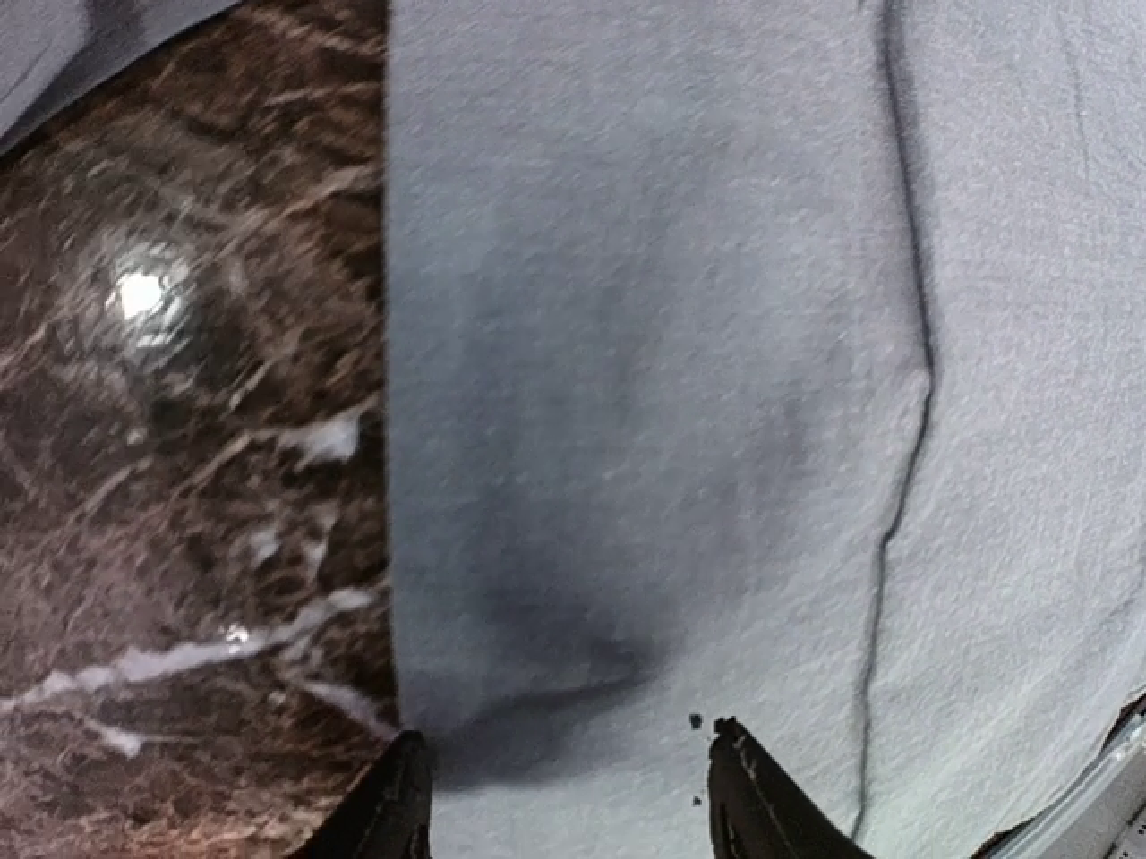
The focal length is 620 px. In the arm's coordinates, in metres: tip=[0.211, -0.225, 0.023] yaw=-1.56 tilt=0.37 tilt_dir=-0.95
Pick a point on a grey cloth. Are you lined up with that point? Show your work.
Grey cloth: pixel (90, 45)
Going straight down, the gripper lands at: (552, 719)
Gap right in the image ≈ -0.068 m
Gap up in the image ≈ 0.116 m
Image right, in the arm's axes = (cos(yaw), sin(yaw)) = (cos(-1.56), sin(-1.56)) = (0.011, -1.000)
Image up, in the arm's axes = (-sin(yaw), cos(yaw)) = (1.000, 0.011)
Move = gap right * image right + gap up * image up = -0.068 * (0.011, -1.000) + 0.116 * (1.000, 0.011) = (0.115, 0.069) m
Target = tip + move = (0.211, -0.225) + (0.115, 0.069) = (0.326, -0.156) m
Distance to move = sqrt(0.115^2 + 0.069^2) = 0.134 m
Lined up (within 0.02 m)? 0.134 >= 0.02, so no
